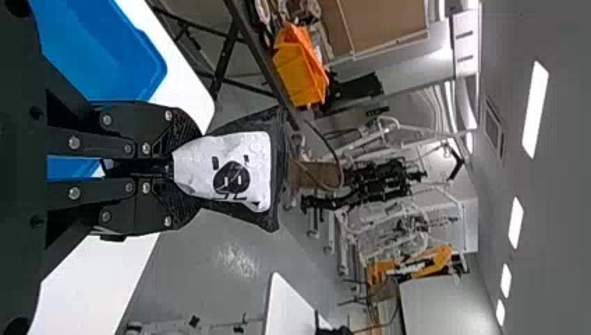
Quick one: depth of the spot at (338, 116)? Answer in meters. 4.891 m
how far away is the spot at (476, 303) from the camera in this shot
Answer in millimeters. 6489 mm
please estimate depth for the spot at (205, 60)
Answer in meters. 2.178 m
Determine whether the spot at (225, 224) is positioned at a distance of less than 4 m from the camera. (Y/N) Y
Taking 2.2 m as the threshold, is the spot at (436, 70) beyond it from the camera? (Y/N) Y
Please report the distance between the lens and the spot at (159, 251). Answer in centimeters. 150.3 cm
